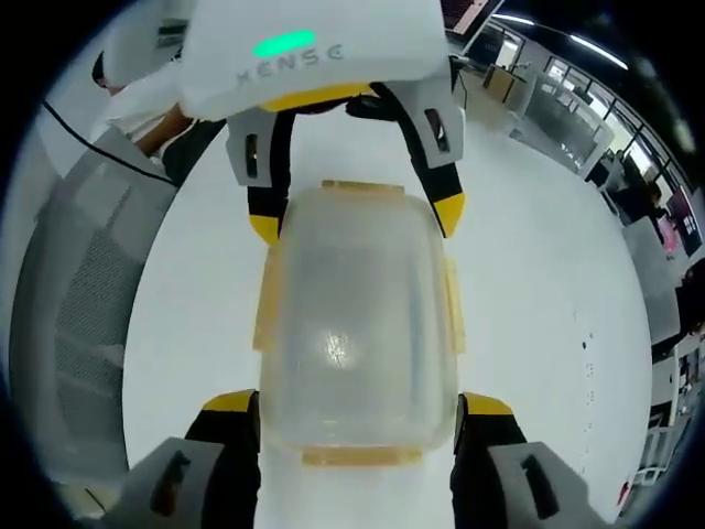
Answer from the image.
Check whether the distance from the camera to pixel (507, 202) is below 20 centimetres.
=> No.
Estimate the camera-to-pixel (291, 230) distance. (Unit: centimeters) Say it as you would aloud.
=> Sixteen centimetres.
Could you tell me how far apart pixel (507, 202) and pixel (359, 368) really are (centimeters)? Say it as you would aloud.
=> Thirty-three centimetres.
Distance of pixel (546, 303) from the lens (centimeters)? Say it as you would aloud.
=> Twenty-two centimetres.
